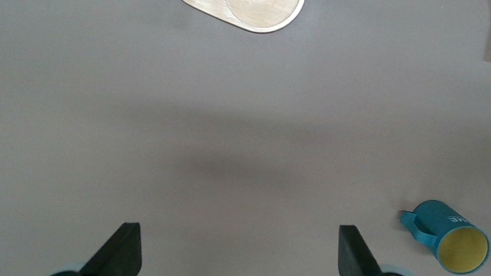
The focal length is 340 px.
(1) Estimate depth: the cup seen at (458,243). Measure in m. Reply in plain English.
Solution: Measured from the camera, the cup seen at (458,243) is 0.511 m away.
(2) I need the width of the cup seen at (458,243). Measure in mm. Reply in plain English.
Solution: The cup seen at (458,243) is roughly 71 mm across.
